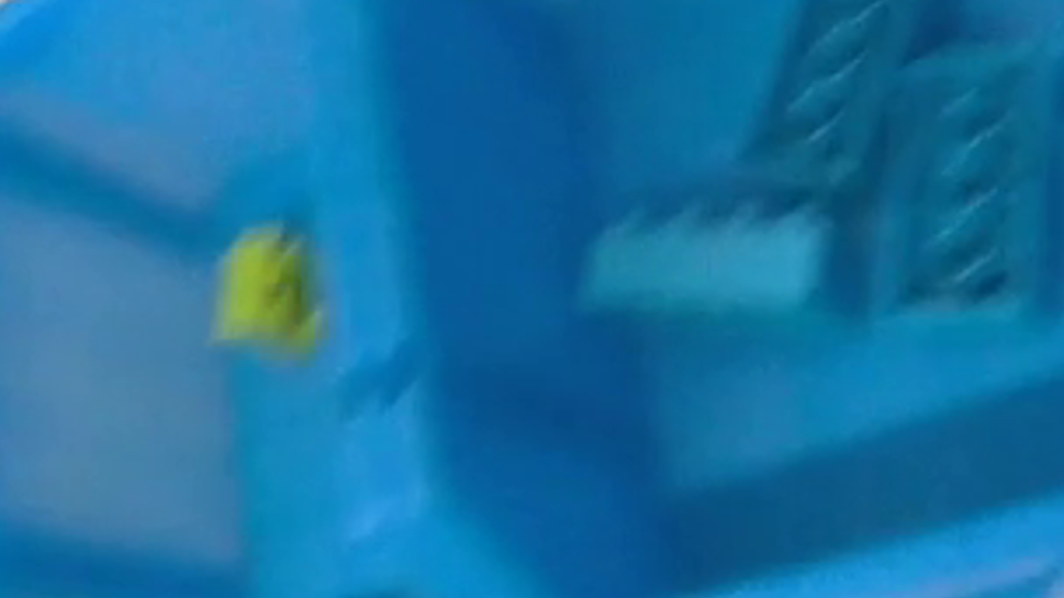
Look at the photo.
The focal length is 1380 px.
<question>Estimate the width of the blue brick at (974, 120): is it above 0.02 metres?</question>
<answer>yes</answer>
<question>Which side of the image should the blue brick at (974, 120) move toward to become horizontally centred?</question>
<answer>left</answer>
